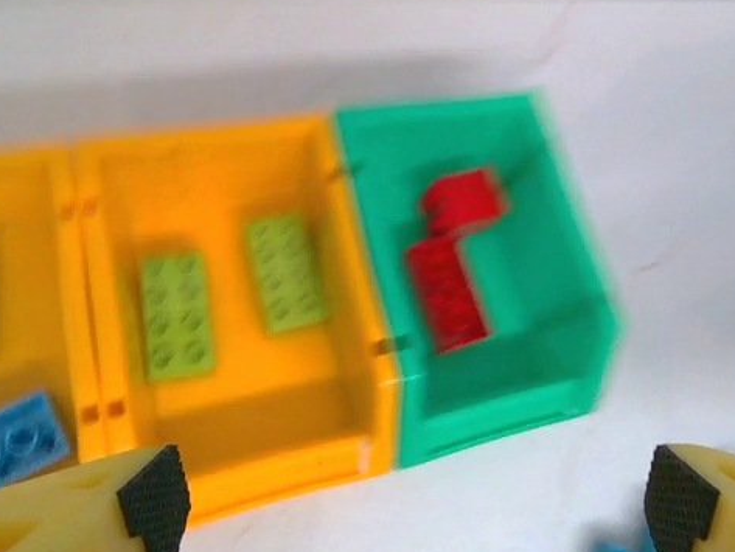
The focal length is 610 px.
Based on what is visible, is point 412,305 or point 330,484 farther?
point 412,305

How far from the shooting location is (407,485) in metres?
0.341

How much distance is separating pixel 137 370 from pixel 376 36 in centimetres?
27.5

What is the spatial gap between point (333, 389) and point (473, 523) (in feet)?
0.354

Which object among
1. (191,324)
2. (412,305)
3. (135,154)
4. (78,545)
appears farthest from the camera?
(412,305)

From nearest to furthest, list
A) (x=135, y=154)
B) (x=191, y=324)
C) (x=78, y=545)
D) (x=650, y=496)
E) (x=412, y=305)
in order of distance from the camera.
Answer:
(x=78, y=545)
(x=650, y=496)
(x=135, y=154)
(x=191, y=324)
(x=412, y=305)

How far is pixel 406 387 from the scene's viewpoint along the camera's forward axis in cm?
27.9

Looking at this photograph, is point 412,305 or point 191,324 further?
point 412,305

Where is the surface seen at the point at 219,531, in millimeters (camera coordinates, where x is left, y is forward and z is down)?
(74, 318, 129)

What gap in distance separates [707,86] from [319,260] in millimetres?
361

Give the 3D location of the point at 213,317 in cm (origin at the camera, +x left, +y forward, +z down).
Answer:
(8.4, 34.3, 2.3)

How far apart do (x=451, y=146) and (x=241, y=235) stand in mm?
132

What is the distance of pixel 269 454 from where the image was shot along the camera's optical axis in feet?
0.959

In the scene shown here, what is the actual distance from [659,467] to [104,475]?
7.8 cm

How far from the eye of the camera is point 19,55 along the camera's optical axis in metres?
0.368

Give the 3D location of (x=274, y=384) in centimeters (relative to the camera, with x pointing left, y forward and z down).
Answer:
(5.0, 33.9, 5.9)

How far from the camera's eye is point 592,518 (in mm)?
356

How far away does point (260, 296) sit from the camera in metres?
0.336

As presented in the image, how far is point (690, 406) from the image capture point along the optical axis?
389 millimetres

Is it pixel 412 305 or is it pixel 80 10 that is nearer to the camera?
pixel 412 305

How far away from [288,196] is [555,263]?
157 millimetres

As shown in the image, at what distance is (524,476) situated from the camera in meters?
0.355

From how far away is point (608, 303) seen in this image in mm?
310
